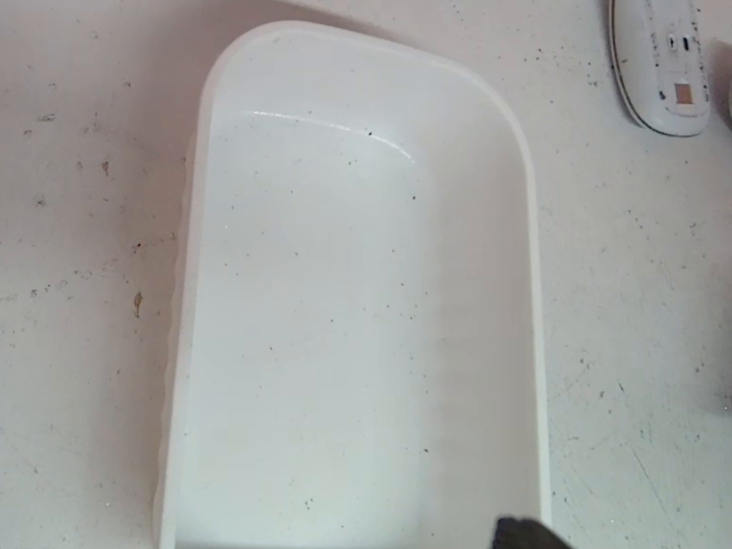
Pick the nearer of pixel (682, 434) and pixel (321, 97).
pixel (321, 97)
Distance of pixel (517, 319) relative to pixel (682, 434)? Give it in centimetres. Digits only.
17.3
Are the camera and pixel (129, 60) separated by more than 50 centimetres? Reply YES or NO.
NO
